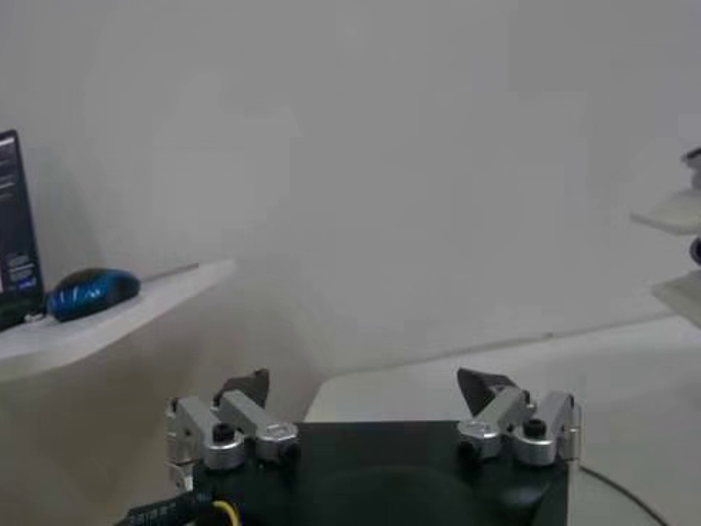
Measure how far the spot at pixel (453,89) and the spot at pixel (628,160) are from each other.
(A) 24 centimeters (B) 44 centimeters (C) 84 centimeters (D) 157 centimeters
(A)
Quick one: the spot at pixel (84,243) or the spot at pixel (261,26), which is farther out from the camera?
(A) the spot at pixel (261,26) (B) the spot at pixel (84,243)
(B)
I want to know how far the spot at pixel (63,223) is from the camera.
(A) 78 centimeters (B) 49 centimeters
(A)
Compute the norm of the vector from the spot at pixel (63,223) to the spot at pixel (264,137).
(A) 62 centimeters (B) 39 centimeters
(B)
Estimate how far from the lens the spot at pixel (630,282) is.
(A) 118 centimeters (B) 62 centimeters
(B)
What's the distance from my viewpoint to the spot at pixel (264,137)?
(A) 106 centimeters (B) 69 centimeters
(B)
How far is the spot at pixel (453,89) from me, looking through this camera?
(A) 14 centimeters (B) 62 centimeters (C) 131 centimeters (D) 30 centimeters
(B)
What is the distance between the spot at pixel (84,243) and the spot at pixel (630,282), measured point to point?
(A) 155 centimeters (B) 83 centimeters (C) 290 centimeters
(B)
